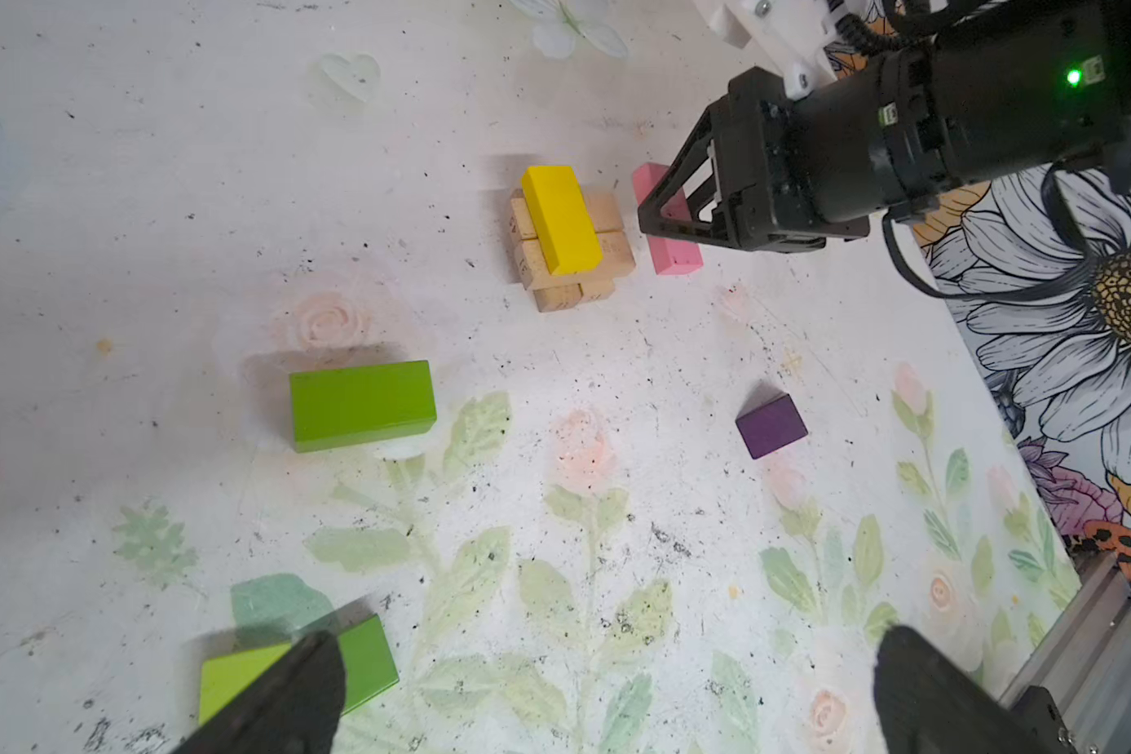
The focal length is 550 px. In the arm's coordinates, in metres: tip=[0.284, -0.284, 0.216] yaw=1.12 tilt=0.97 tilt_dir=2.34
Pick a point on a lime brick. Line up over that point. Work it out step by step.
Lime brick: pixel (362, 404)
Spot straight below the gripper: (414, 637)
Error right in the image ≈ -0.040 m
Error up in the image ≈ 0.091 m
Image right, in the arm's axes = (cos(yaw), sin(yaw)) = (cos(1.12), sin(1.12)) = (0.436, 0.900)
Image up, in the arm's axes = (-sin(yaw), cos(yaw)) = (-0.900, 0.436)
Move = error right · image right + error up · image up = -0.040 · (0.436, 0.900) + 0.091 · (-0.900, 0.436) = (-0.099, 0.004) m
Goal = tip + move = (0.284, -0.284) + (-0.099, 0.004) = (0.185, -0.280) m
Length of the move = √((-0.099)² + 0.004²) = 0.099 m
Lined up before moving (within 0.02 m)? 0.099 ≥ 0.02, so no
